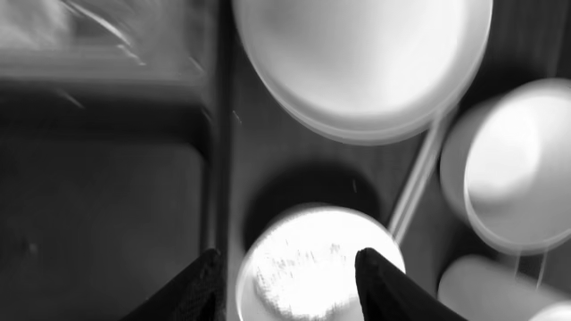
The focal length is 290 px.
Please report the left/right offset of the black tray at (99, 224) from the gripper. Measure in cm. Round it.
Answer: left 14
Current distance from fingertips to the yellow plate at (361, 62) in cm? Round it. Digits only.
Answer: 18
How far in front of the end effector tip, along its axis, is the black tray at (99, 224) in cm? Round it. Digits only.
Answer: 10
